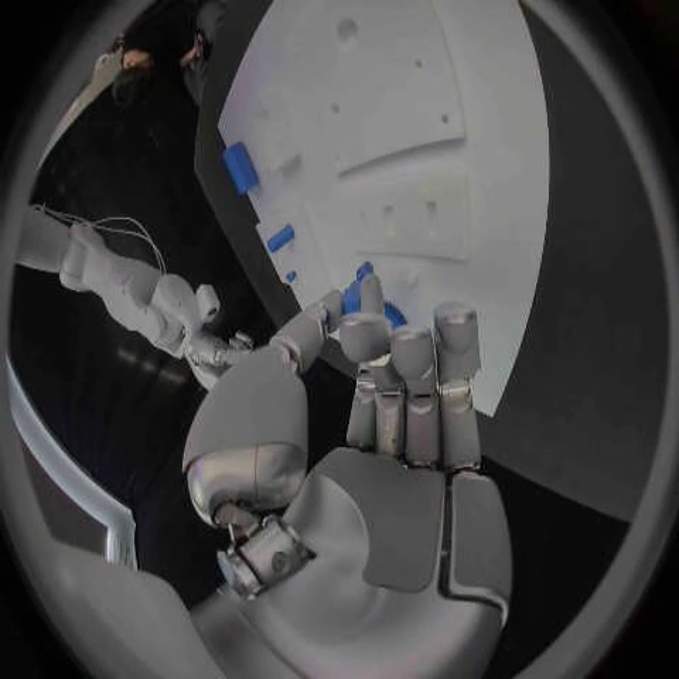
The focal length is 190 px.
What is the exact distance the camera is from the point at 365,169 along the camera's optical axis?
0.137 m

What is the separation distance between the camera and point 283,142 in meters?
0.155

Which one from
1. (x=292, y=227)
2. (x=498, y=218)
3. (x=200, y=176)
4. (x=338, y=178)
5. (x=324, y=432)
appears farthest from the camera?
(x=324, y=432)

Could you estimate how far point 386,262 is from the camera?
183 millimetres

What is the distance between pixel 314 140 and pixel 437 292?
0.537 feet

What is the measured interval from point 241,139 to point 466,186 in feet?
0.968

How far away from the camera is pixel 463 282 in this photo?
138 mm

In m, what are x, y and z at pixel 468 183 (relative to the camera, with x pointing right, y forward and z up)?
(0.084, 0.094, 0.083)

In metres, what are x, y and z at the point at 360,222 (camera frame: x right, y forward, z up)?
(0.017, 0.169, 0.089)

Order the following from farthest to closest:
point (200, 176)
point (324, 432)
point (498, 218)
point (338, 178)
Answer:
point (324, 432) > point (200, 176) > point (338, 178) > point (498, 218)

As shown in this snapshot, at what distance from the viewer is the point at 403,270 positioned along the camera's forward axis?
175 millimetres

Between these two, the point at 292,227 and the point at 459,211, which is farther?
the point at 292,227

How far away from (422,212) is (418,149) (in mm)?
38

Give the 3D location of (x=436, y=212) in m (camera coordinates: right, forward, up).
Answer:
(0.067, 0.116, 0.072)

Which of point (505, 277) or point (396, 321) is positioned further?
point (396, 321)

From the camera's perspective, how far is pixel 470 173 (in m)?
0.090

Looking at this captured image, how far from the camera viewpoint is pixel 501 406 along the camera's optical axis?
0.186 metres

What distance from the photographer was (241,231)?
43.0 cm

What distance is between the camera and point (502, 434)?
20.5cm

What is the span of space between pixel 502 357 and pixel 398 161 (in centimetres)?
16.4

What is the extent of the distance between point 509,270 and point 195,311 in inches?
15.76

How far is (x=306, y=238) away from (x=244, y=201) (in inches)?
8.53

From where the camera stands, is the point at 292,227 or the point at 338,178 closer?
the point at 338,178
